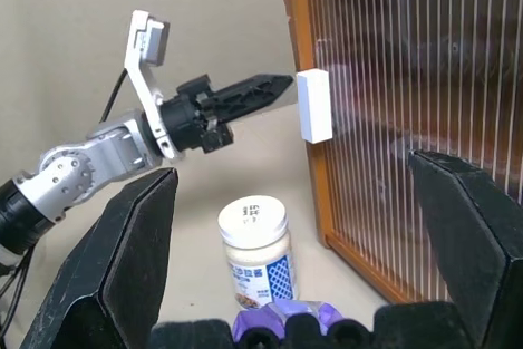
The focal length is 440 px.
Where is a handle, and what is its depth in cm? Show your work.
Pixel: (315, 105)
Edges: (312, 69), (316, 143)
Span in pixels = √((316 − 312)² + (143 − 69)²) = 74 px
Real span ≈ 6.3 cm
Distance = focal length × real span ÷ span in pixels = 440 × 6.3 ÷ 74 = 37.5 cm
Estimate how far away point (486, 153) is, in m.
0.227
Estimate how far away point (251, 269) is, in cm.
34.3
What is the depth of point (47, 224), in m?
0.361
